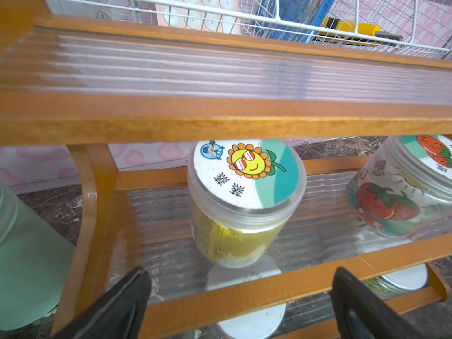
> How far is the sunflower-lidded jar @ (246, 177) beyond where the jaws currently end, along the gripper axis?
Looks like 1.7 in.
